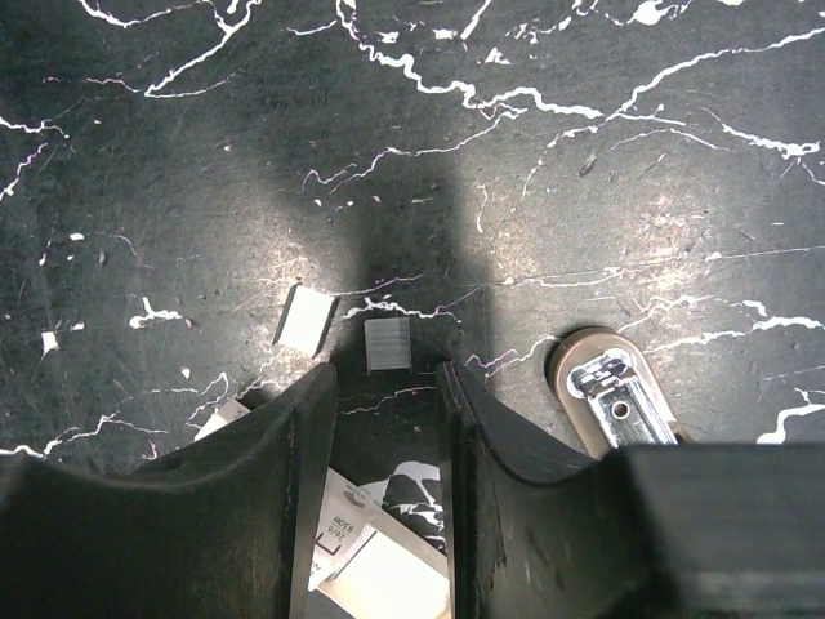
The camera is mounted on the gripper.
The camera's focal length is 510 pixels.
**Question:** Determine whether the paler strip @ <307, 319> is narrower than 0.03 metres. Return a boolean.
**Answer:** True

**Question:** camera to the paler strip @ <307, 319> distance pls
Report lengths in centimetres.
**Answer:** 15.1 centimetres from the camera.

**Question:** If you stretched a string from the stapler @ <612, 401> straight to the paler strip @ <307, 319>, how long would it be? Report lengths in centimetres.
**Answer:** My estimate is 9.0 centimetres.

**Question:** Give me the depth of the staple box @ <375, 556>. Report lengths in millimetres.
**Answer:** I'd estimate 150 millimetres.

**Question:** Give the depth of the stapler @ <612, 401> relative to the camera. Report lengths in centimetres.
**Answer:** Maybe 13.8 centimetres.

